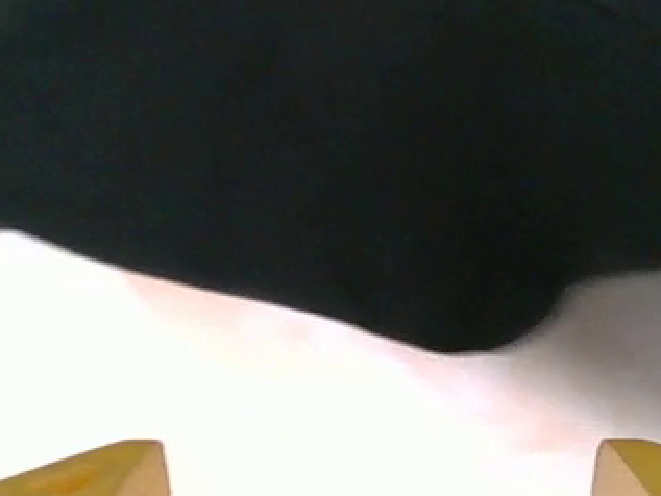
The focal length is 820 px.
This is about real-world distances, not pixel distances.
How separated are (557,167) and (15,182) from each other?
0.368ft

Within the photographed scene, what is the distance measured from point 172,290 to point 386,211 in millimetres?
64

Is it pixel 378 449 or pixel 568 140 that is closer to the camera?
pixel 568 140

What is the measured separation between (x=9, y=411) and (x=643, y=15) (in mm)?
174

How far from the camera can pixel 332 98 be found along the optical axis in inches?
6.74

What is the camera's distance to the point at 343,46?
171 millimetres

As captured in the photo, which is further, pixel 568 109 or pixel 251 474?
pixel 251 474

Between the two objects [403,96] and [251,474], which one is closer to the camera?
[403,96]

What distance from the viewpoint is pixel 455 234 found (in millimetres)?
172

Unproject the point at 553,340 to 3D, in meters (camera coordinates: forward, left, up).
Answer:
(0.203, -0.055, -0.023)

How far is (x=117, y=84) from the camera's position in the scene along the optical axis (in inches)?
6.60

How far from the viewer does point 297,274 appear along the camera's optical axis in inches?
6.92

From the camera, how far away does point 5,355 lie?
0.21 m

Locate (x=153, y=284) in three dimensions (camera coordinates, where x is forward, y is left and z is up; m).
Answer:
(0.207, 0.043, -0.009)

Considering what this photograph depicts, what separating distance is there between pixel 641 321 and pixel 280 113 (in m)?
0.10

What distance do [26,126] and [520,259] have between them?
105 millimetres

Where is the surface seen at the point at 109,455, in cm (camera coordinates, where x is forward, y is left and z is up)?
(8.8, 2.3, -2.1)

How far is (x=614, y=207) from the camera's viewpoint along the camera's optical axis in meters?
0.17

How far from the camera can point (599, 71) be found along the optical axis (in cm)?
16.9

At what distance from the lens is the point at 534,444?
0.665 feet

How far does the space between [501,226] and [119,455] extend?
0.345 feet
